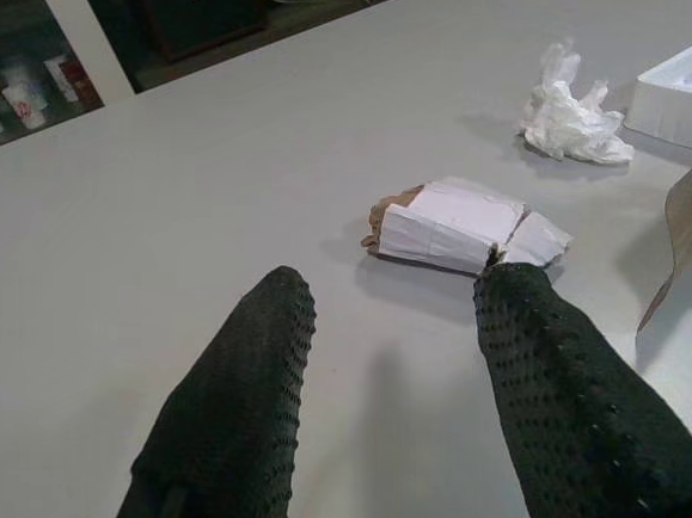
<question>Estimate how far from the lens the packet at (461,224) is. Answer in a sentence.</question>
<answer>Relative to the camera, the packet at (461,224) sits at a depth of 22.5 centimeters.</answer>
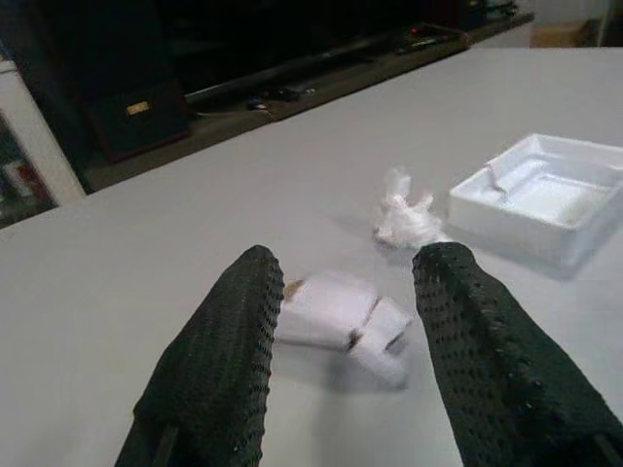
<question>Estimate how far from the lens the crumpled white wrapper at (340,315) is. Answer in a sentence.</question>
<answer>Relative to the camera, the crumpled white wrapper at (340,315) sits at a depth of 24.4 centimeters.</answer>
